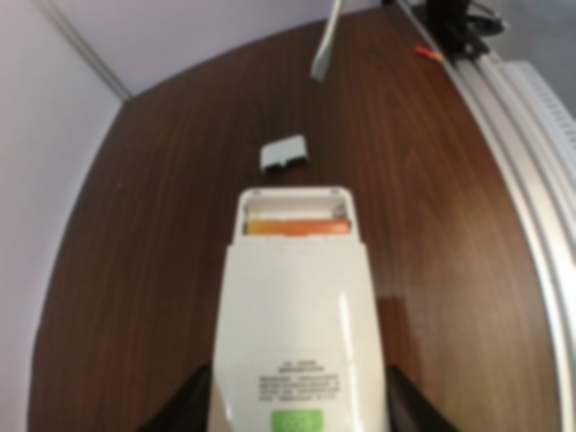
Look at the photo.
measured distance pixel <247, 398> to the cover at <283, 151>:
29.4 cm
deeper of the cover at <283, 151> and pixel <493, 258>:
the cover at <283, 151>
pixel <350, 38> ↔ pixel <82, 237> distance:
57.6 cm
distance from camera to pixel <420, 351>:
20.6 cm
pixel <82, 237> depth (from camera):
44.0 cm
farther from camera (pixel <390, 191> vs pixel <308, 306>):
pixel <390, 191>
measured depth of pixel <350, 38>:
44.2 cm
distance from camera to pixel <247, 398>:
7.9 cm
